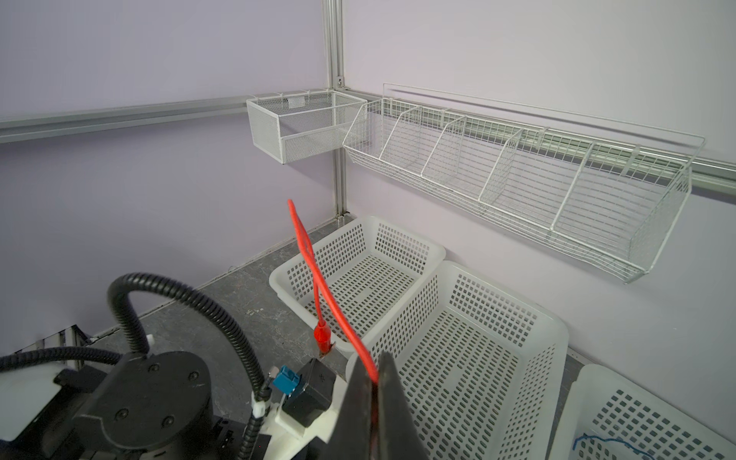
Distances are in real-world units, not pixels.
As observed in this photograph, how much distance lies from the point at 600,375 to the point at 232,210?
32.54 inches

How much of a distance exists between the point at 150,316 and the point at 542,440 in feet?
2.506

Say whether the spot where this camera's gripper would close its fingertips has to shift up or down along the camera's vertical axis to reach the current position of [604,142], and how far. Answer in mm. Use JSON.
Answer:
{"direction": "up", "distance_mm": 164}

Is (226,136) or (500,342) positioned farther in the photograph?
(226,136)

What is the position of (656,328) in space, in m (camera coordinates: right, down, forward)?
(0.505, 0.179, 0.457)

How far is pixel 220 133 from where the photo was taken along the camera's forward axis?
612 millimetres

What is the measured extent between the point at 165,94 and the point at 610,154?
799mm

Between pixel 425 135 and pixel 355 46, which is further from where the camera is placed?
pixel 355 46

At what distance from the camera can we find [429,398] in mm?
460

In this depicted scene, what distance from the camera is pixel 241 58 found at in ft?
1.927

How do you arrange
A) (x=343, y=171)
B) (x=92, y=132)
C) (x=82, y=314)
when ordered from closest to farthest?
(x=92, y=132) → (x=82, y=314) → (x=343, y=171)

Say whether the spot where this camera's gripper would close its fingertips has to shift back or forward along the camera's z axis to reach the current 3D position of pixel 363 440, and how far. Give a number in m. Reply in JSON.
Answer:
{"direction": "back", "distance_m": 0.037}

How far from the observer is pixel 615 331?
19.80 inches

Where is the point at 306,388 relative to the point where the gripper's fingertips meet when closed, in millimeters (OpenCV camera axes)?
(-48, 68, 100)

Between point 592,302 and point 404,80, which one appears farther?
point 404,80

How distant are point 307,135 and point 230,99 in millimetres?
189

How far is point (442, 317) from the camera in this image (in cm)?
59.4

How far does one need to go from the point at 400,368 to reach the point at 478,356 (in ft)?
0.531

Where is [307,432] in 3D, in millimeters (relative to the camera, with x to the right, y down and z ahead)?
(-50, 154, 200)

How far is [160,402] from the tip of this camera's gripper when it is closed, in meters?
0.171

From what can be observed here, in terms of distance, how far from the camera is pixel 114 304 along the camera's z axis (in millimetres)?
151

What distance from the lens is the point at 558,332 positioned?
1.526 ft

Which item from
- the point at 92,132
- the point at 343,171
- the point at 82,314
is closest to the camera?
the point at 92,132

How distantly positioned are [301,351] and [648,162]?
652 mm

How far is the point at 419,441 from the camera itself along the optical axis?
59mm

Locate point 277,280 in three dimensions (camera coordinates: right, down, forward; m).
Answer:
(-0.201, 0.118, 0.550)

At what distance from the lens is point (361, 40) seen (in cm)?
67.2
